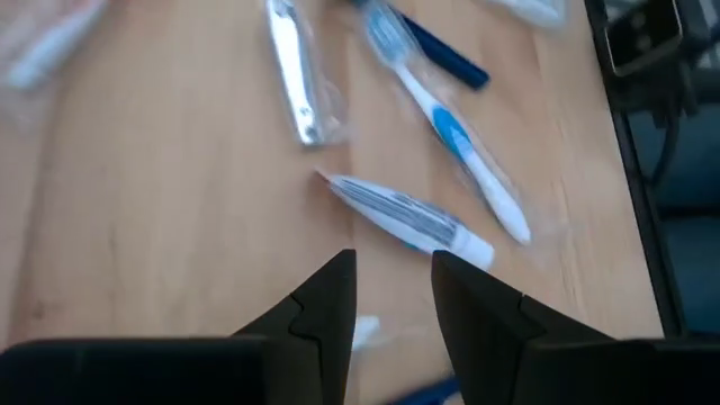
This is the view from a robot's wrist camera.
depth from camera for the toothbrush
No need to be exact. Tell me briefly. Close to 20 cm.
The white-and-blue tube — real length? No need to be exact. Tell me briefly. Around 10 cm long.
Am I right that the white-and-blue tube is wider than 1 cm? yes
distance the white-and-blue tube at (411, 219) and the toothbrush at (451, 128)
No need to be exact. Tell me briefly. About 7 cm, straight-line.
